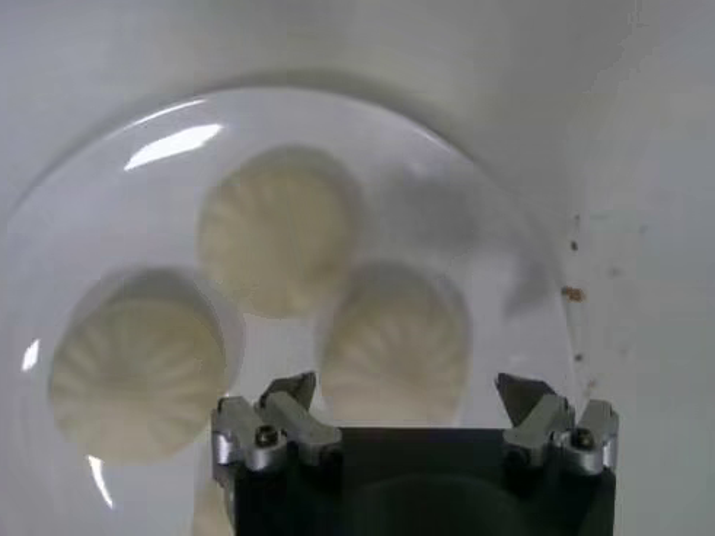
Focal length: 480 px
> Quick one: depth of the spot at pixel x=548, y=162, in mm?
269
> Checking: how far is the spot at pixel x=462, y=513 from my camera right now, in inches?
4.8
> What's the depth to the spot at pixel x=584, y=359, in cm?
26.5
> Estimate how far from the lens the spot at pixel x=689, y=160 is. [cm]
27.4
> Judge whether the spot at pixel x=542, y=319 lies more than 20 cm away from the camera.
yes
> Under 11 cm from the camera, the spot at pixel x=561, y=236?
no
